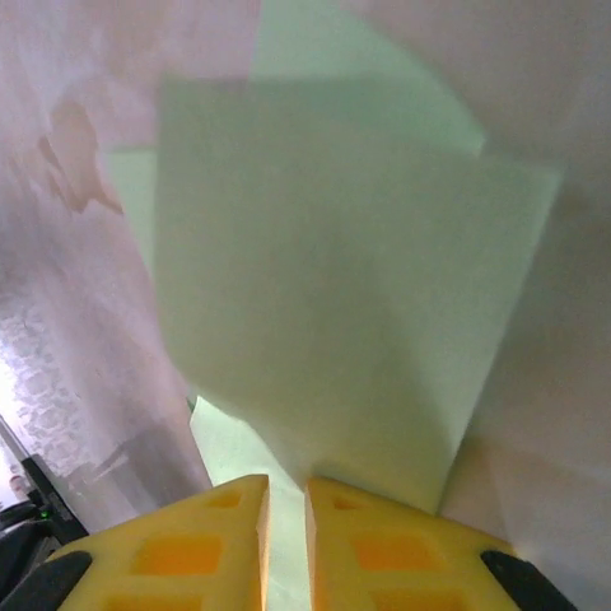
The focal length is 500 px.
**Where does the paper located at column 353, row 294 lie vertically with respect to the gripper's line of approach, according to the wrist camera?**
up: 4.6 centimetres

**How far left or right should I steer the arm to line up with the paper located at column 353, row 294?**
right: 0.8 centimetres

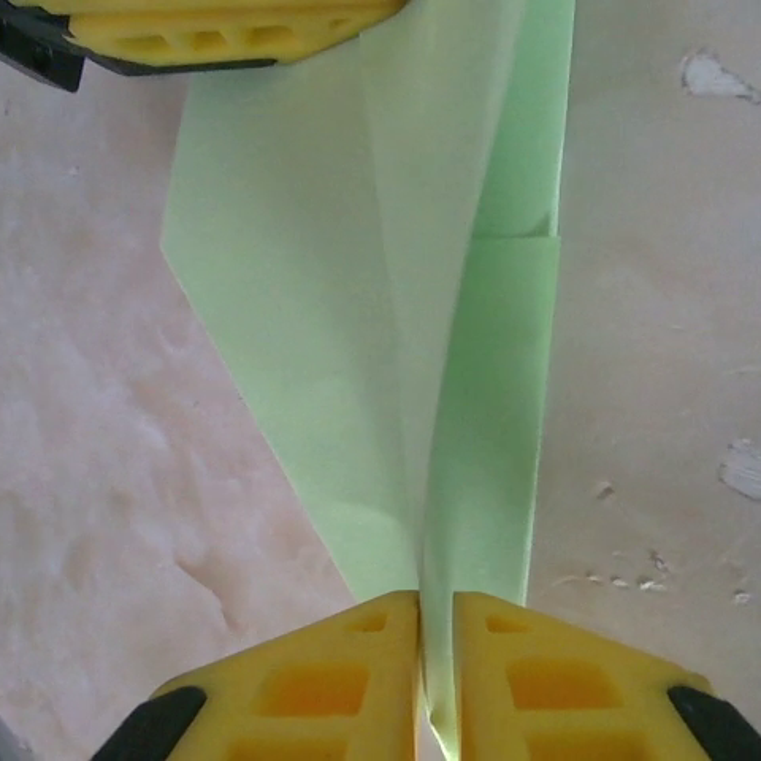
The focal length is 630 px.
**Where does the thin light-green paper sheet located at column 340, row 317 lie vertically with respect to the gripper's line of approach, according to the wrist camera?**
up: 3.1 centimetres

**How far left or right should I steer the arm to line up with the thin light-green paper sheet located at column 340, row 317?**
left: 1.9 centimetres

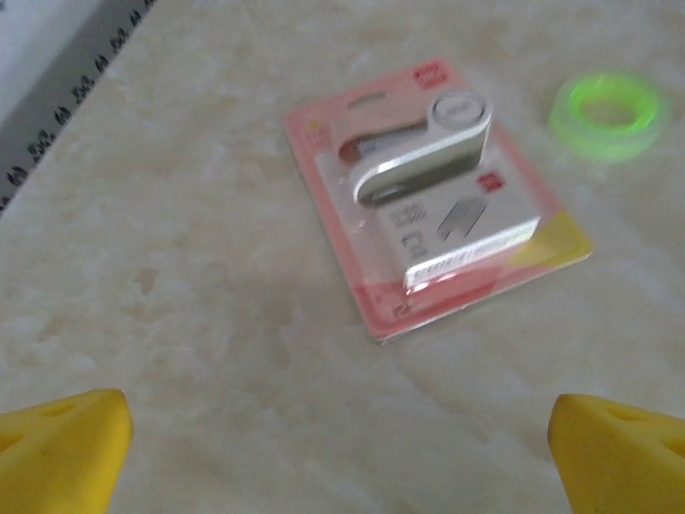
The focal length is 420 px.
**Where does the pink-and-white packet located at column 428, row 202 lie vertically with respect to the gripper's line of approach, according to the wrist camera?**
up: 1.8 centimetres

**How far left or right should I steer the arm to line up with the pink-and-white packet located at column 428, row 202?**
right: 3.6 centimetres

